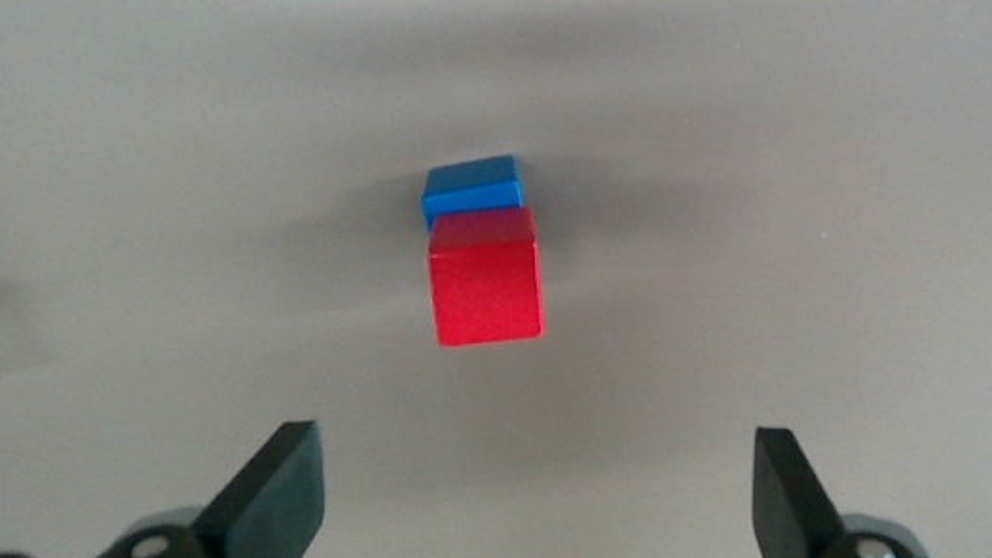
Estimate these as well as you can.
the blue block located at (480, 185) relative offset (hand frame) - 44 millimeters left, 29 millimeters up, 217 millimeters forward.
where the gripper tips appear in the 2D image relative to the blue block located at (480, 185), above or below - Below.
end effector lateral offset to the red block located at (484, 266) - 36 millimeters left.
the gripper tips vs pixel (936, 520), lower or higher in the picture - Higher.
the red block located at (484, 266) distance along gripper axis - 165 millimeters.
